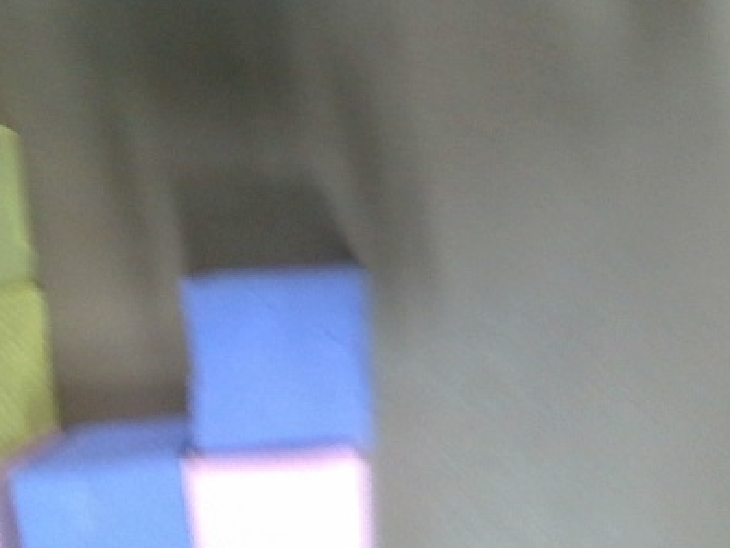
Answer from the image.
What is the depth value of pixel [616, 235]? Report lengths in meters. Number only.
0.294
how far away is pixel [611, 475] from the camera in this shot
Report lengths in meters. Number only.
0.301
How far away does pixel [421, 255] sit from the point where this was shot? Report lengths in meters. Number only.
0.297
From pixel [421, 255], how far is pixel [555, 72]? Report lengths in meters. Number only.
0.092
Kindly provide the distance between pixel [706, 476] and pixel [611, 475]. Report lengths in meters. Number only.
0.043
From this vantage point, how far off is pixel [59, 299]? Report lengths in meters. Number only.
0.302
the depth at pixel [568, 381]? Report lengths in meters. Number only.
0.299
